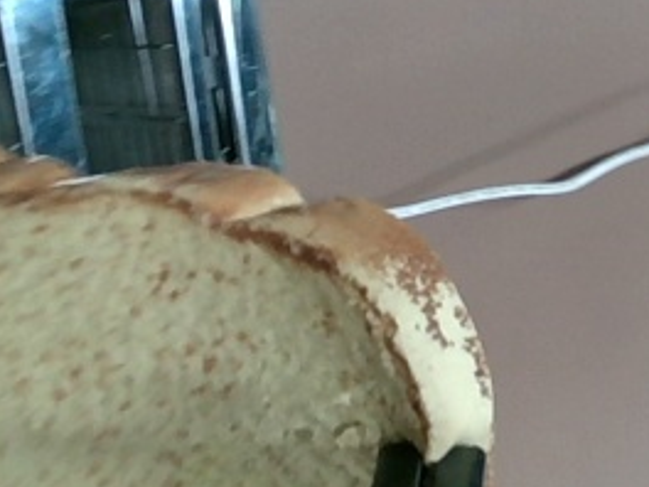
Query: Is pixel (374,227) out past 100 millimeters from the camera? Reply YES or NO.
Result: YES
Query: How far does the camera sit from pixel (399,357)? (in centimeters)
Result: Approximately 14.9 centimeters
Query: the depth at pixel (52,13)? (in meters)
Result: Approximately 0.284 meters
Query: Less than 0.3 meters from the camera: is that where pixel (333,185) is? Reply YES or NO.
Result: NO
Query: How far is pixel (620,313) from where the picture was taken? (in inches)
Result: Approximately 29.1 inches
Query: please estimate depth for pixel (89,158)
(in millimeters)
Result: Approximately 333 millimeters
